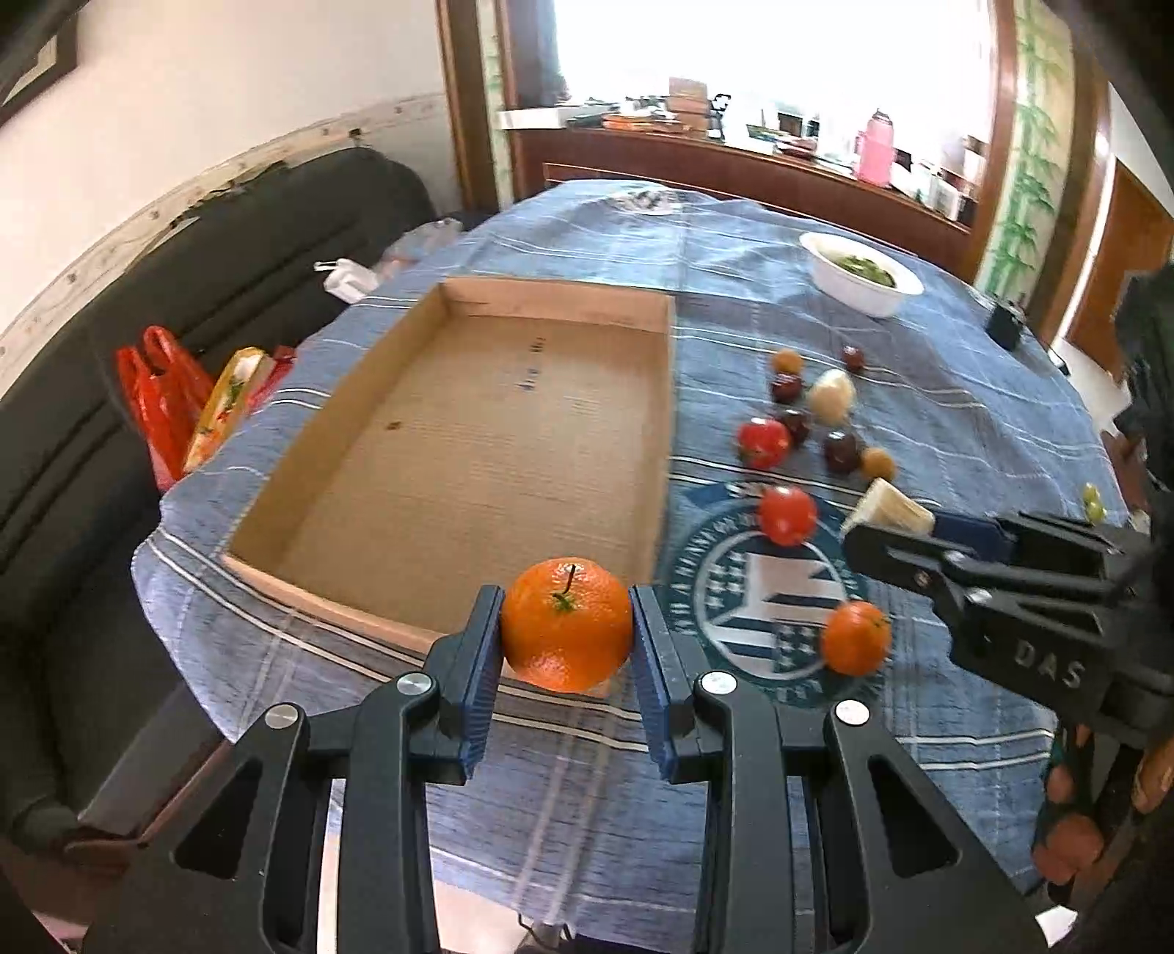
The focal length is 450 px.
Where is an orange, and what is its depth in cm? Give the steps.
Location: (564, 614)
Opposite edges: (501, 624), (632, 624)
Size in pixels = 632 − 501 = 131 px
Actual size ≈ 3.1 cm
Distance from the camera = focal length × actual size ÷ size in pixels = 450 × 3.1 ÷ 131 = 10.6 cm
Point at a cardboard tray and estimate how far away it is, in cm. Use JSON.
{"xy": [499, 435], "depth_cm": 28.3}
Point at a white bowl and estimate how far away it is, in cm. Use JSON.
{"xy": [858, 293], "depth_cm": 36.6}
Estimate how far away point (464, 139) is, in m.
1.149
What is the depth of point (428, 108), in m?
1.162
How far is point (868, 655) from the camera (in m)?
0.161
